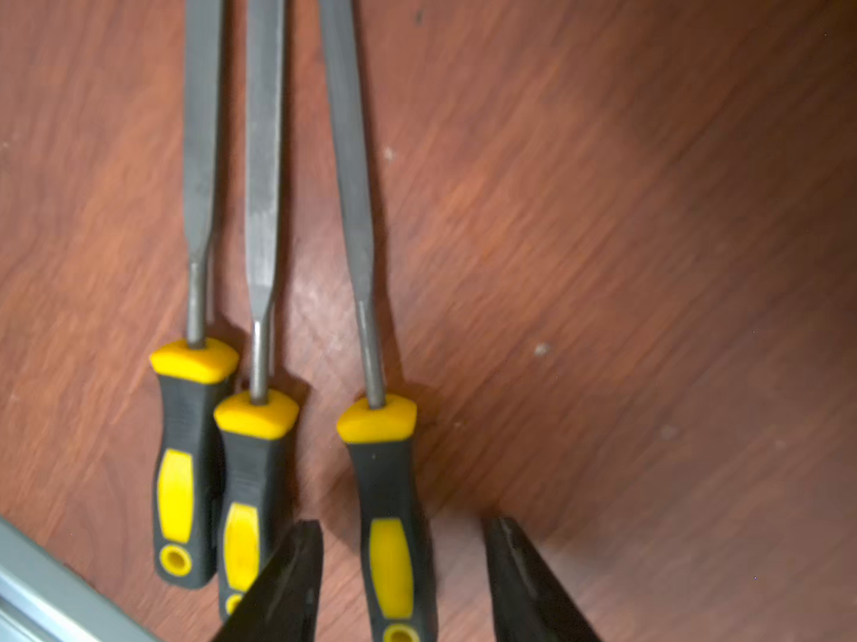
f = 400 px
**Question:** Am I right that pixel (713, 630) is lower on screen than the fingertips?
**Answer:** yes

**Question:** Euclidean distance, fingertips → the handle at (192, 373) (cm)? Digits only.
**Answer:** 6.3

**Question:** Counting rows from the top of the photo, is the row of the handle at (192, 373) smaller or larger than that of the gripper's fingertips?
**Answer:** smaller

